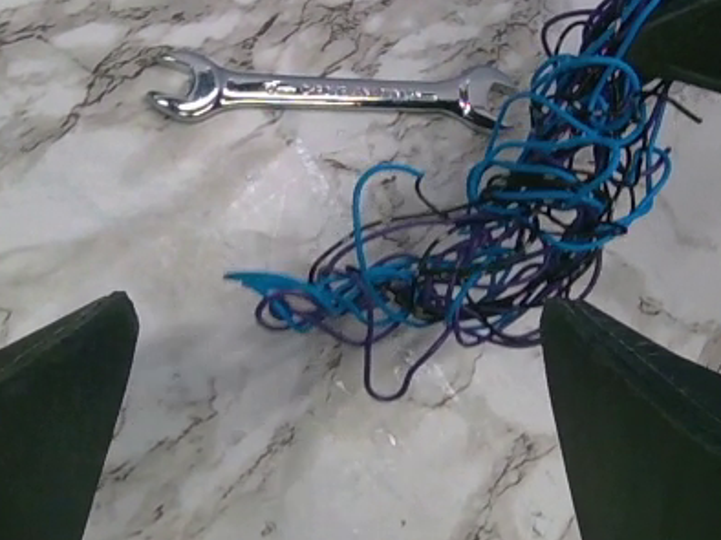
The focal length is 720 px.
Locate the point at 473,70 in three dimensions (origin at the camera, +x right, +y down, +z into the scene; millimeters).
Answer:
(47, -84, 295)

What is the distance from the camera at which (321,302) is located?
25.0 cm

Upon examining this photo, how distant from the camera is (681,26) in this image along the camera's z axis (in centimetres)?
19.6

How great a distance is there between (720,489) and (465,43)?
25.2cm

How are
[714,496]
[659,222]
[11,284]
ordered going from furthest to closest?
[659,222]
[11,284]
[714,496]

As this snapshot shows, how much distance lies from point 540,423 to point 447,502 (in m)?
0.05

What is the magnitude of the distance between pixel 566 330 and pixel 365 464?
130 mm

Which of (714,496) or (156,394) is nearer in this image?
(714,496)

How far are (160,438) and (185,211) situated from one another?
0.241 ft

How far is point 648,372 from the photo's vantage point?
0.10 m

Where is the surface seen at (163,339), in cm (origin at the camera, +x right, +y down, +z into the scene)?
(-6.3, 2.2, 23.2)

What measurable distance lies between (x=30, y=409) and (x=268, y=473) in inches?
5.52

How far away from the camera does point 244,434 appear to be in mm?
237

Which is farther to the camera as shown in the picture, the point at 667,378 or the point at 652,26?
the point at 652,26

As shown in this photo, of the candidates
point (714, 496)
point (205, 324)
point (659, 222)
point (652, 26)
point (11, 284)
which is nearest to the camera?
point (714, 496)

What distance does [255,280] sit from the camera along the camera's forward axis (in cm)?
24.6

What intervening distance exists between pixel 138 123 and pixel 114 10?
0.138 feet

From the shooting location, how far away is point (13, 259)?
0.718 ft

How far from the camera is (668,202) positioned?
1.083 ft

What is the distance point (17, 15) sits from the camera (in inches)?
9.09

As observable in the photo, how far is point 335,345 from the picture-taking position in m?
0.25

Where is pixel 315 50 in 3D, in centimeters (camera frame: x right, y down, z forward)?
(-1.7, -8.5, 27.2)

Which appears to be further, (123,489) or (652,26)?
(123,489)
